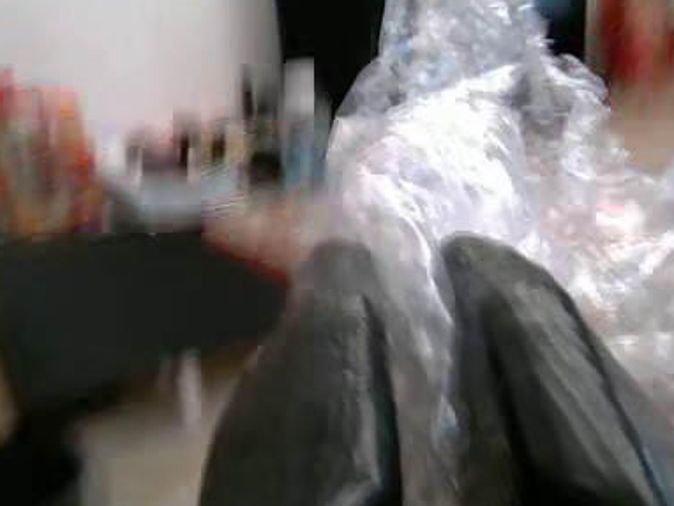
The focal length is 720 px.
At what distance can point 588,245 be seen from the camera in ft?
0.370

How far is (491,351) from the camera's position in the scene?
69mm

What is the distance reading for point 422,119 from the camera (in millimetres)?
115

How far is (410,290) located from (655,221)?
58mm

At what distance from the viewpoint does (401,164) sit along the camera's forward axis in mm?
104

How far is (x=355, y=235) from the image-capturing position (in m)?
0.090

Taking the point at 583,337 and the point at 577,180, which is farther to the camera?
the point at 577,180

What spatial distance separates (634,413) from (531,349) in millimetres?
10

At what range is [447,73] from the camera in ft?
0.404

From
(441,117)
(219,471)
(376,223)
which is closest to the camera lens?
(219,471)

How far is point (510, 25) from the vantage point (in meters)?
0.127

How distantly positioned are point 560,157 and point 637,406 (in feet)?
0.227

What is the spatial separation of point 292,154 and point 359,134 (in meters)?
0.628

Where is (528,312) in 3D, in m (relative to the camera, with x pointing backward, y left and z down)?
(-0.071, -0.019, 0.006)

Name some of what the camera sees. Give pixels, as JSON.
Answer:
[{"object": "film", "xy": [491, 157]}]

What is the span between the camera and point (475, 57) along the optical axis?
0.125 meters

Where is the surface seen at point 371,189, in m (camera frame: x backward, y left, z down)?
(-0.098, -0.004, -0.009)

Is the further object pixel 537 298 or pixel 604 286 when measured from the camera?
pixel 604 286
